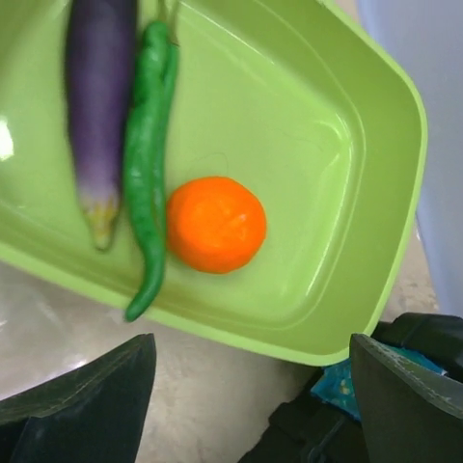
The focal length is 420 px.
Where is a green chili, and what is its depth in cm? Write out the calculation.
Position in the image: (158, 57)
Endpoints: (123, 169), (163, 172)
Size in pixels = √((163 - 123)² + (172 - 169)²) = 40 px
Real size ≈ 2.9 cm
Depth = focal length · real size / size in pixels = 420 · 2.9 / 40 = 30.4 cm
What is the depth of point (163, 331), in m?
0.349
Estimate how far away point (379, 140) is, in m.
0.422
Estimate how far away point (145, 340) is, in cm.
12.8
